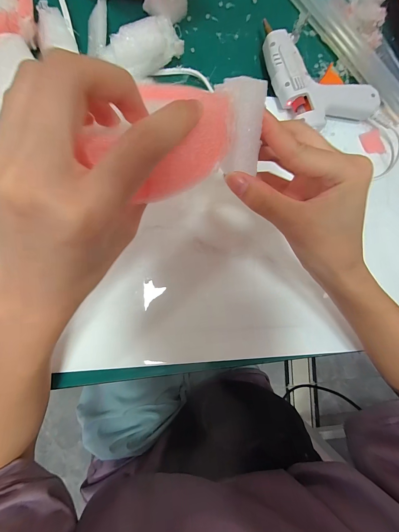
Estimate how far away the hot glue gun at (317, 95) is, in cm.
27.6
